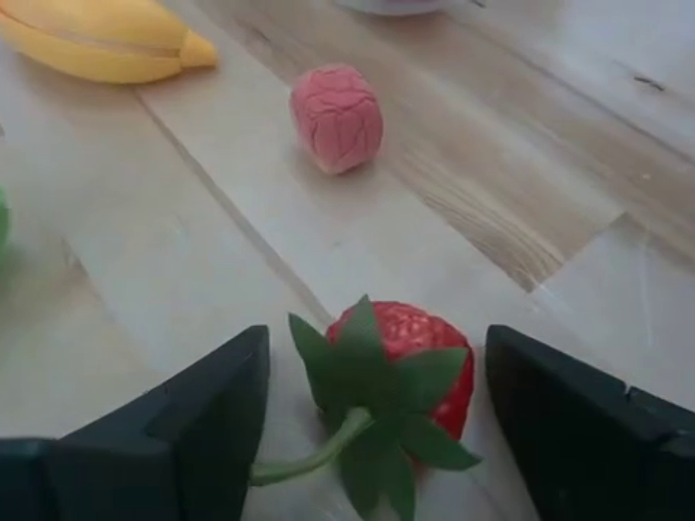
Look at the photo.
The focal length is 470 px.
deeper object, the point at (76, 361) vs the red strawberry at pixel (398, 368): point at (76, 361)
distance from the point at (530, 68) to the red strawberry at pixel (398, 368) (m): 0.14
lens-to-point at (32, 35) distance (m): 0.15
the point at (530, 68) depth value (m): 0.17
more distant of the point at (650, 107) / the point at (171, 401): point at (650, 107)
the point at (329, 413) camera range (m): 0.09
